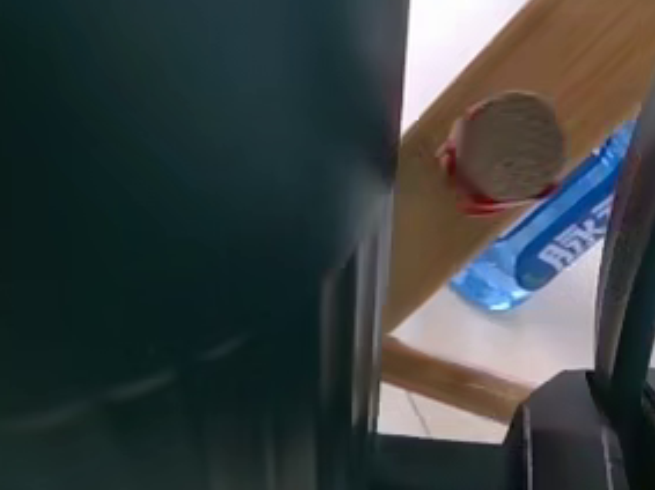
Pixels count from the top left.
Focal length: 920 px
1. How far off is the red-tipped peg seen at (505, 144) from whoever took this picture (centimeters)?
14.5
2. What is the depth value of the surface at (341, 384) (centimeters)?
9.1
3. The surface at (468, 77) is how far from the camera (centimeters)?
15.2
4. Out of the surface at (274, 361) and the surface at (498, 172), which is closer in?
surface at (274, 361)
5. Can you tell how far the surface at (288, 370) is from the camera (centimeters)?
8.3
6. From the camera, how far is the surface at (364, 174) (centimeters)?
8.5
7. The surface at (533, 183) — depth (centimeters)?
14.7
